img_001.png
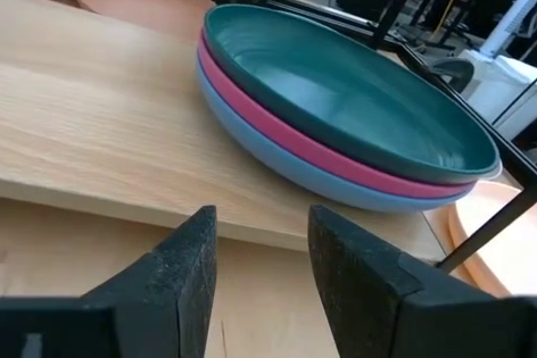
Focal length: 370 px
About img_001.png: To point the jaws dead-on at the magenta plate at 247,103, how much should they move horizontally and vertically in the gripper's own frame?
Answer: left 0.4 cm, up 1.7 cm
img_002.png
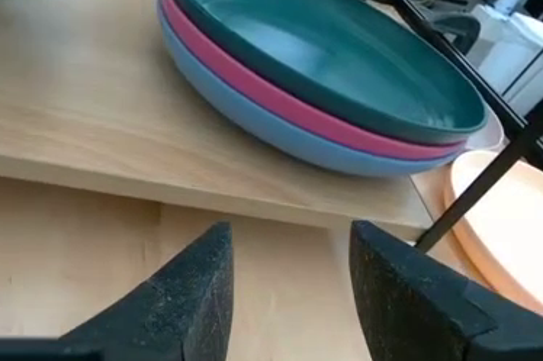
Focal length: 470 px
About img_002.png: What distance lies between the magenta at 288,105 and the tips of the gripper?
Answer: 9.5 cm
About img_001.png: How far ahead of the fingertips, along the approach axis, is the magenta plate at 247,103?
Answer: 7.8 cm
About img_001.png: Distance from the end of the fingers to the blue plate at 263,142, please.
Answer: 7.5 cm
